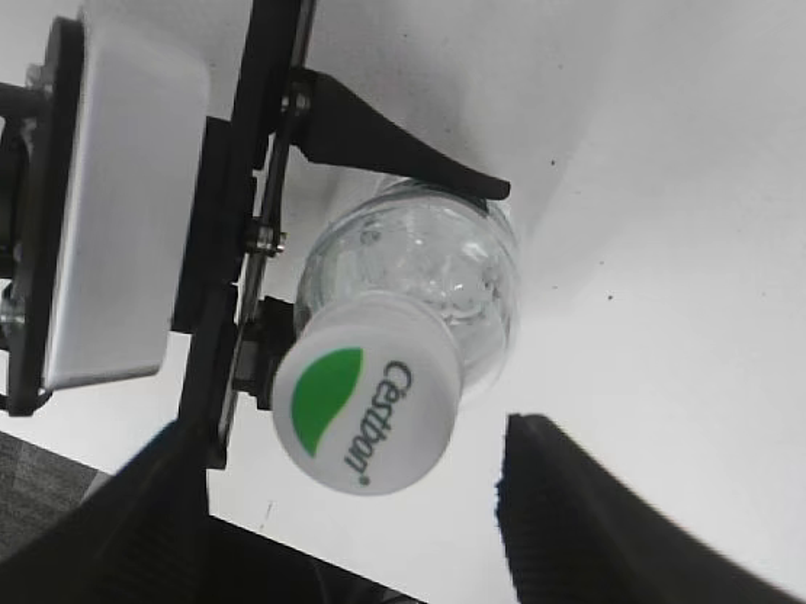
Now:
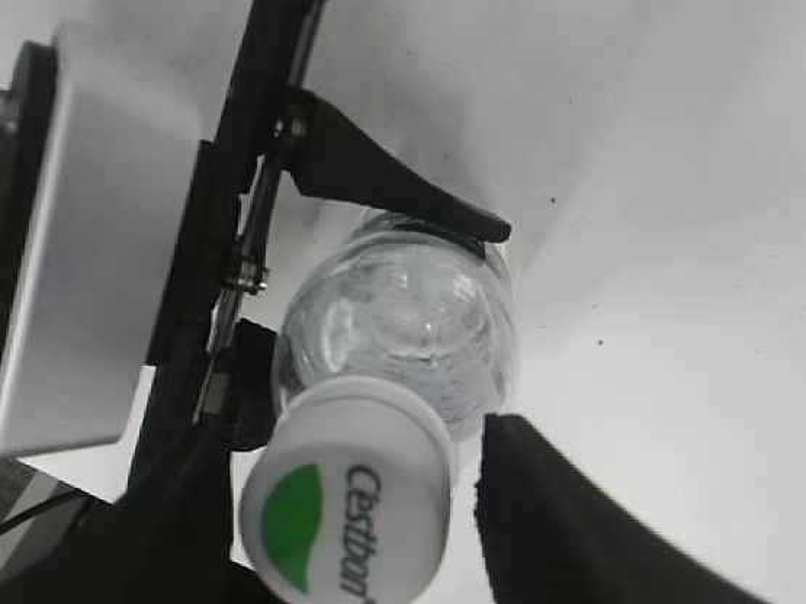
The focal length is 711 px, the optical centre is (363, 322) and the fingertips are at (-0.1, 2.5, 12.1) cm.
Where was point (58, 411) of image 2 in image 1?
[105, 342]
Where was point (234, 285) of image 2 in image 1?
[254, 249]
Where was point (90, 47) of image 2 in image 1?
[111, 16]
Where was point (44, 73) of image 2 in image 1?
[73, 43]
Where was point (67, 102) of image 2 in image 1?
[95, 60]
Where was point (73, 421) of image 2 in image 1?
[118, 352]
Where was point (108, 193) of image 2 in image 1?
[134, 139]
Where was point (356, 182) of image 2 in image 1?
[360, 148]
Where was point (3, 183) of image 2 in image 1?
[43, 143]
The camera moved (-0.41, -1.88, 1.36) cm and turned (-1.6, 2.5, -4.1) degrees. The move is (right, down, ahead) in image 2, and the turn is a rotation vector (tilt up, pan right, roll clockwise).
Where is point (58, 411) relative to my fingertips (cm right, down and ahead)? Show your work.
Same point in image 1: (105, 342)
Lens distortion: small
Without the rotation = (105, 342) rotated by (1.6, -2.5, 4.1) degrees = (69, 302)
Disparity in y = 302 - 411 = -109 px
Pixels from centre = 302 - 322 = -20 px
Depth = (focal length × move down - pixels from centre × move ahead) / disparity = (711 × (-1.88) - (-20) × 1.36) / (-109) = (-1336.68 - (-27.2)) / (-109) = -1309.48 / (-109) = 12.0 cm
Right of the camera = (x - centre x) × depth / focal length = (58 - 363) × 12.0 / 711 = -5.1 cm
Down from the camera = (y - centre y) × depth / focal length = (411 - 322) × 12.0 / 711 = 1.5 cm
Offset = (right, down, depth) - fingertips = (-5.1, 1.5, 12.0) - (-0.1, 2.5, 12.1) = (-5.0, -1.0, -0.1) cm
If I closed now, would that point be between the fingertips? maybe
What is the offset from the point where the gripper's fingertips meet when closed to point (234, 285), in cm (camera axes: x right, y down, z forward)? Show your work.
Same point in image 1: (254, 249)
Lens distortion: small
Without the rotation = (254, 249) rotated by (1.6, -2.5, 4.1) degrees = (228, 219)
Disparity in y = 219 - 285 = -66 px
Pixels from centre = 219 - 322 = -103 px
Depth = (focal length × move down - pixels from centre × move ahead) / disparity = (711 × (-1.88) - (-103) × 1.36) / (-66) = (-1336.68 - (-140.08)) / (-66) = -1196.6 / (-66) = 18.1 cm
Right of the camera = (x - centre x) × depth / focal length = (234 - 363) × 18.1 / 711 = -3.3 cm
Down from the camera = (y - centre y) × depth / focal length = (285 - 322) × 18.1 / 711 = -0.9 cm
Offset = (right, down, depth) - fingertips = (-3.3, -0.9, 18.1) - (-0.1, 2.5, 12.1) = (-3.2, -3.4, 6.0) cm
If I closed now, would that point be between the fingertips? no
